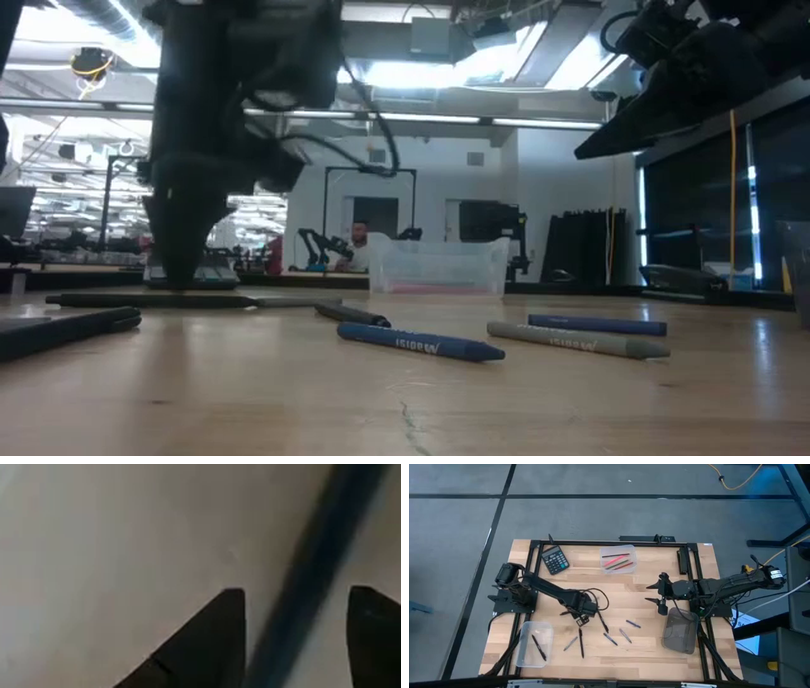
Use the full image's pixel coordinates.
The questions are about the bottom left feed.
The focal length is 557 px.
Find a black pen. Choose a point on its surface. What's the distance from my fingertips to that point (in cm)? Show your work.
Where the fingertips would meet: pixel (294, 618), depth ~ 11.0 cm
Black pen: pixel (350, 466), depth ~ 12.2 cm
Forward = object depth - fingertip depth = 12.2 - 11.0 = 1.2 cm
Right of the fingertips ~ 1.3 cm
Down from the fingertips ~ -3.1 cm
Total distance = sqrt(forward**2 + right**2 + down**2) = sqrt(1.2**2 + 1.3**2 + (-3.1)**2) = 3.6 cm
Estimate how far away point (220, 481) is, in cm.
12.8
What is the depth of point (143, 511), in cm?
13.4
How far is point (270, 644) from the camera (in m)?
0.141
